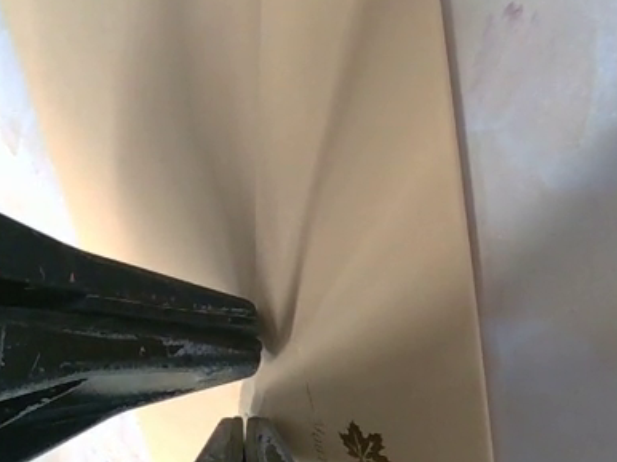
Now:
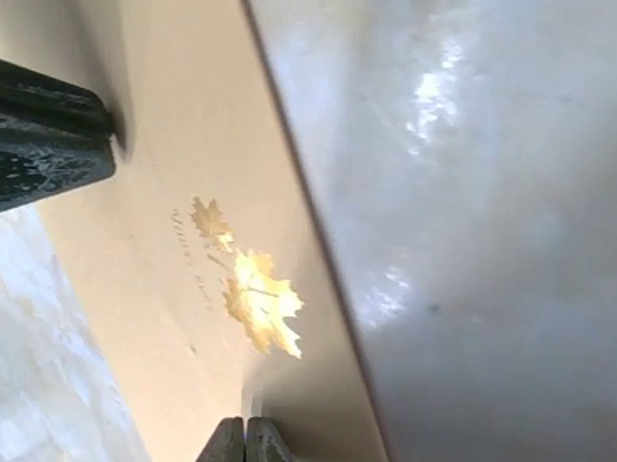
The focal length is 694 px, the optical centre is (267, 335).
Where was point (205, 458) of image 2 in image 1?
on the gripper
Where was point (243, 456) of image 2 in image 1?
on the gripper
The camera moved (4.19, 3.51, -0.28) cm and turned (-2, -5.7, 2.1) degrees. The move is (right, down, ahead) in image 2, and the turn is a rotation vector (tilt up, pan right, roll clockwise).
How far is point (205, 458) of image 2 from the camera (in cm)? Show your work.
Match in image 1: it moves with the camera, so can't triangulate
Depth: about 11.6 cm
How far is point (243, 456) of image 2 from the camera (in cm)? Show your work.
Match in image 1: it moves with the camera, so can't triangulate
Depth: about 12.0 cm
